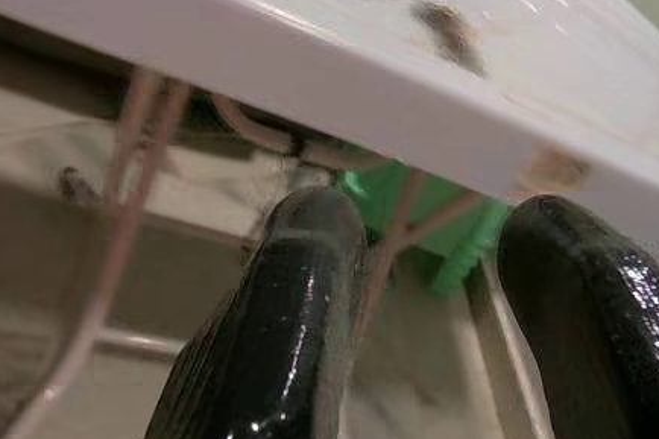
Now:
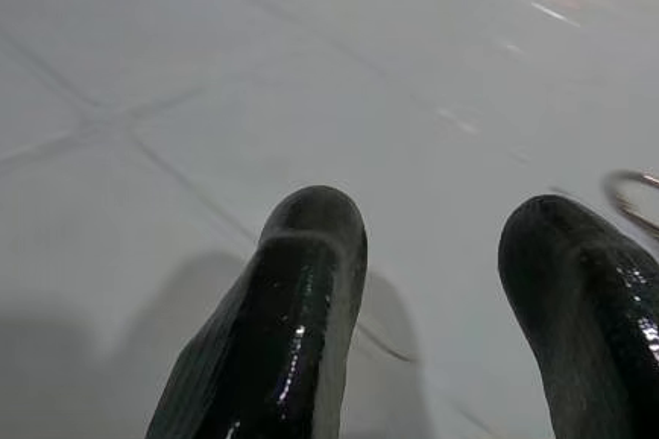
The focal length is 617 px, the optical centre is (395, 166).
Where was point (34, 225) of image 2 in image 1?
out of view
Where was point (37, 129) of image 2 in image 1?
out of view
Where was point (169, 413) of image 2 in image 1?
on the gripper
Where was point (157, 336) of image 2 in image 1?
out of view
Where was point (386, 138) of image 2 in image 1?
out of view
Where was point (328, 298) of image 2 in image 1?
on the gripper
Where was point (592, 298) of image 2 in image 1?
on the gripper
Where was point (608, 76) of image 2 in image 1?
out of view
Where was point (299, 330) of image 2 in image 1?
on the gripper
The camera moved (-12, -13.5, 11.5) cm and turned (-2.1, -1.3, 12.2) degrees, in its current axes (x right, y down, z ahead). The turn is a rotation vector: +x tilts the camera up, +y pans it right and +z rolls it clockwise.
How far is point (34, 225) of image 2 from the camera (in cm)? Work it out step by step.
In image 1: out of view, so can't triangulate
Estimated depth ≈ 13.3 cm
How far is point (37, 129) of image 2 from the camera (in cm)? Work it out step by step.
In image 1: out of view, so can't triangulate
Estimated depth ≈ 16.1 cm
